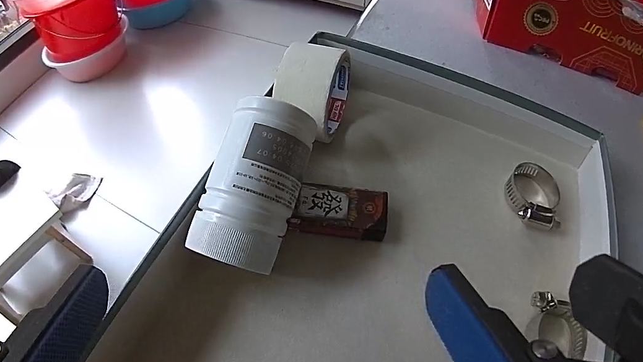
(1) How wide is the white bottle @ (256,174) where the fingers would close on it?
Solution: roughly 4 cm
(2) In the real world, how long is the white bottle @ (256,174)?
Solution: roughly 7 cm
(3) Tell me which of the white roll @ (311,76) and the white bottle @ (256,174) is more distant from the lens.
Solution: the white roll
